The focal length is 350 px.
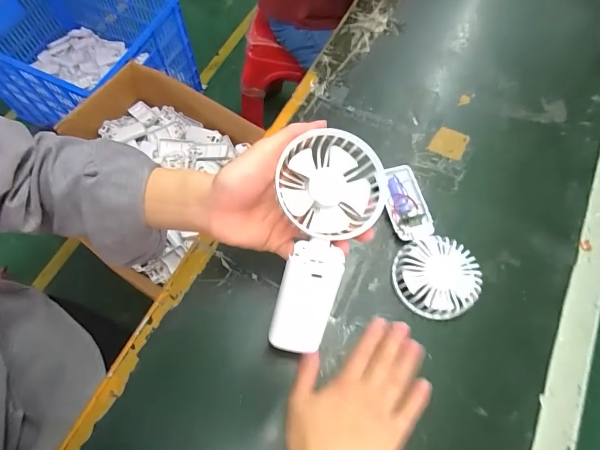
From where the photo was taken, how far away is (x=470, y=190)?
1.510 feet

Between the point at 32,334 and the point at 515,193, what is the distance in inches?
25.61

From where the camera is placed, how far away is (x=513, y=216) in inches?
17.67

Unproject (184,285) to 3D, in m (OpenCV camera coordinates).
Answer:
(-0.137, 0.071, 0.398)

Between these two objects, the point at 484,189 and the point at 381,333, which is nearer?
the point at 381,333

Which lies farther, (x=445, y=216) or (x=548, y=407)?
(x=445, y=216)

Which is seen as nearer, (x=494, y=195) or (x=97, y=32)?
(x=494, y=195)

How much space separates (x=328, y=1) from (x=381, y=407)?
71.2 centimetres

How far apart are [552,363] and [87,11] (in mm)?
1563

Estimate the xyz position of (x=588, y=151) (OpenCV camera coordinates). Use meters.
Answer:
(0.370, -0.095, 0.486)

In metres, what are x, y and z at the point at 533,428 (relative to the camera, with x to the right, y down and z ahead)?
(0.221, 0.195, 0.354)

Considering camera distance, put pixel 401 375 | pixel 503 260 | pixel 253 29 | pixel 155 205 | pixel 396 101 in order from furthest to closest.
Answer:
pixel 253 29, pixel 396 101, pixel 503 260, pixel 401 375, pixel 155 205

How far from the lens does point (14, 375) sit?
1.350 feet

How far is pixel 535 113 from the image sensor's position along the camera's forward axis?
1.665 feet

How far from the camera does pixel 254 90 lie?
958 mm

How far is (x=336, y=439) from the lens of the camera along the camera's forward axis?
31.5 centimetres

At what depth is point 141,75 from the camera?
31.02 inches

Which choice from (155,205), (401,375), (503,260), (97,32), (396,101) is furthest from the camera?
(97,32)

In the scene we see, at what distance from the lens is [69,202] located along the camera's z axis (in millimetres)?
327

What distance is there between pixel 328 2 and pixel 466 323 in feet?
2.09

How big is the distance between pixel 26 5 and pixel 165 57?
507 mm

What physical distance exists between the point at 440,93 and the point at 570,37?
226mm

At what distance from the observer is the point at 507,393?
369 mm
